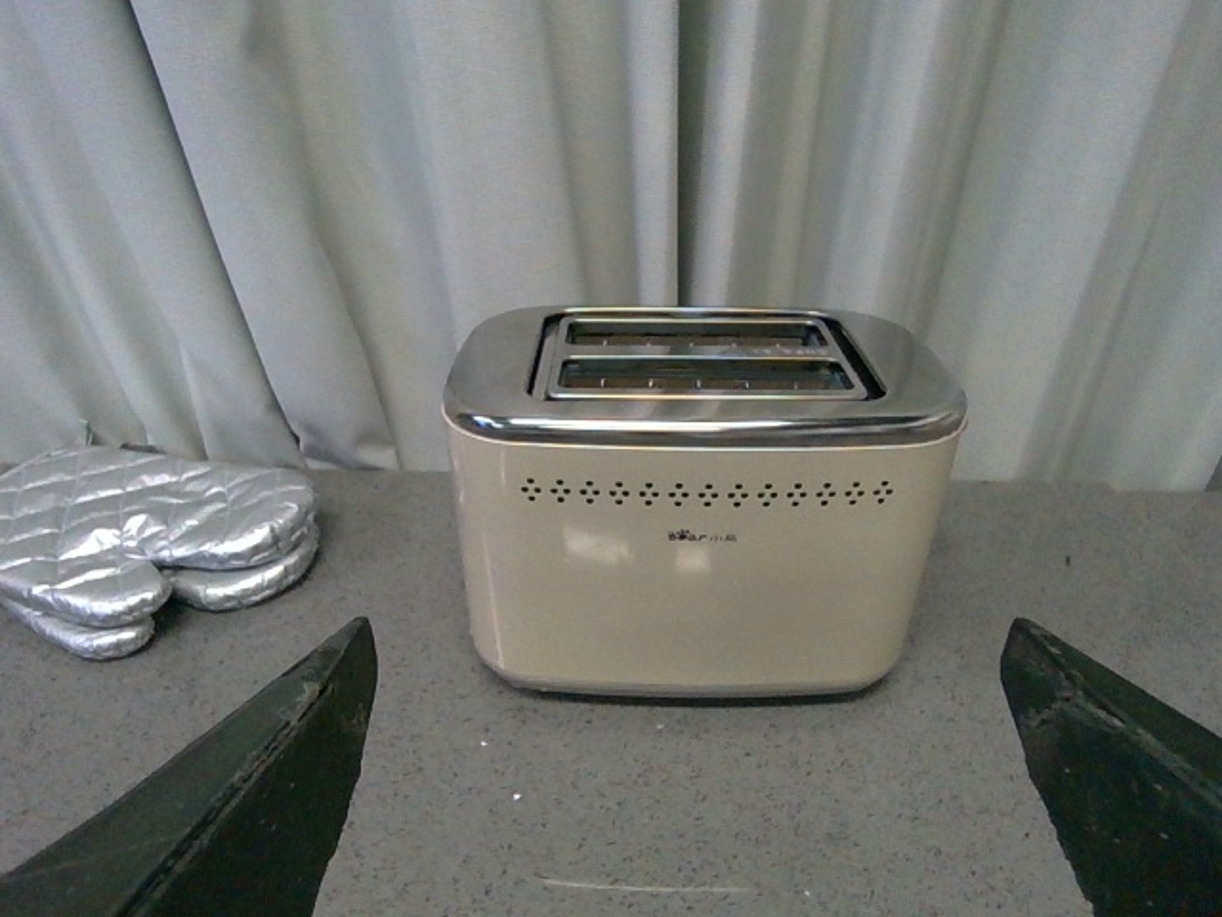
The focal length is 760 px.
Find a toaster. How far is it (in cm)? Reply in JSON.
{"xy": [697, 491], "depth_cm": 34.2}
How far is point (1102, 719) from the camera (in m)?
0.081
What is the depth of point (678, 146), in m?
0.541
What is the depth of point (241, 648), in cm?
46.5
